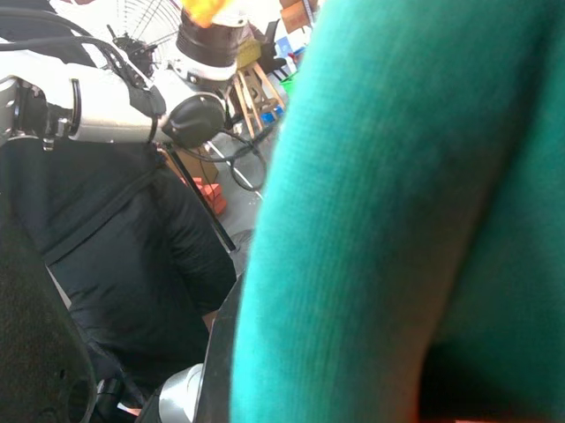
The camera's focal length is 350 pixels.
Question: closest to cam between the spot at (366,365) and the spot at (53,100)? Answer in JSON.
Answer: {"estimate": "spot at (366,365)"}

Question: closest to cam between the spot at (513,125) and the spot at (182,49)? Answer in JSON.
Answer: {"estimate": "spot at (513,125)"}

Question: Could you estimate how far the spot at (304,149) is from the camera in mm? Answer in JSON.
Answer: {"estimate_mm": 57}

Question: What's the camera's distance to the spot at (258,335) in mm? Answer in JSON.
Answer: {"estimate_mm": 63}

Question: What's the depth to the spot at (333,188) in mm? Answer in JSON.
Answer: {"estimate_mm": 57}

